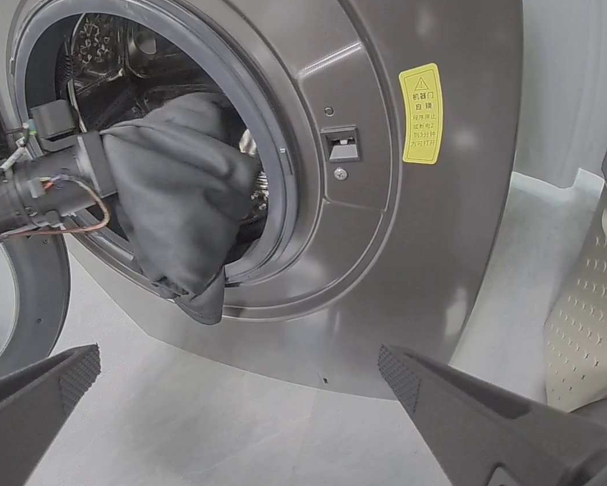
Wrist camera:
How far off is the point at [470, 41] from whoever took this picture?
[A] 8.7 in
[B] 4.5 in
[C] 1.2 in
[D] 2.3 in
B
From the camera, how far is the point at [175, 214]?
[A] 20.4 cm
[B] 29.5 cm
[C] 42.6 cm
A
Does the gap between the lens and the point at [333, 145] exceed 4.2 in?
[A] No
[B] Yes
B
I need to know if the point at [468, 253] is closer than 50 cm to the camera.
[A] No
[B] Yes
B
